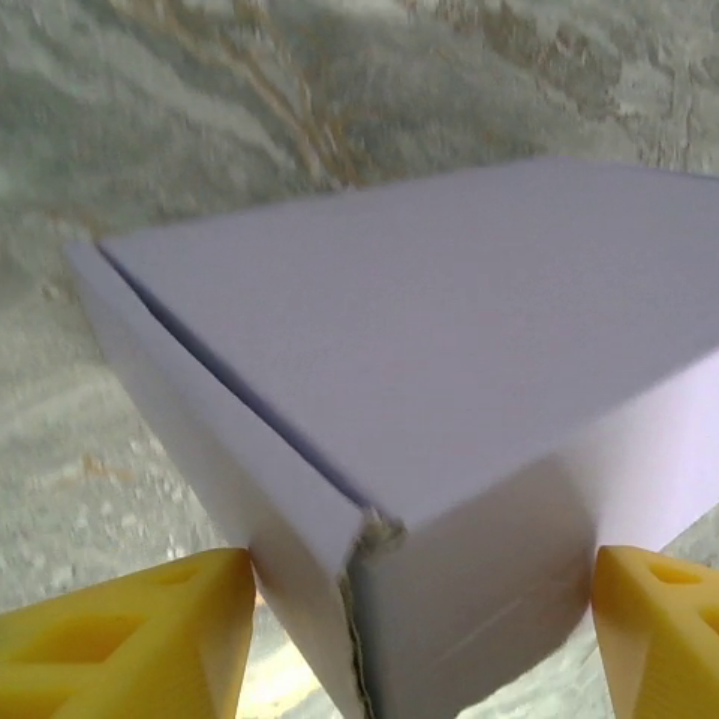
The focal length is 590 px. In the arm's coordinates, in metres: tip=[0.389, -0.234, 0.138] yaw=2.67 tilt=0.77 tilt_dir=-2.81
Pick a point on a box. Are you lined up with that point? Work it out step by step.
Box: pixel (424, 390)
Going straight down, the gripper lands at: (421, 581)
Error right in the image ≈ -0.005 m
Error up in the image ≈ 0.030 m
Image right, in the arm's axes = (cos(yaw), sin(yaw)) = (cos(2.67), sin(2.67)) = (-0.891, 0.454)
Image up, in the arm's axes = (-sin(yaw), cos(yaw)) = (-0.454, -0.891)
Move = error right * image right + error up * image up = -0.005 * (-0.891, 0.454) + 0.030 * (-0.454, -0.891) = (-0.009, -0.029) m
New position = tip + move = (0.389, -0.234) + (-0.009, -0.029) = (0.380, -0.263) m
Length of the move = sqrt((-0.009)^2 + (-0.029)^2) = 0.030 m
Lined up (within 0.02 m)? 0.030 >= 0.02, so no
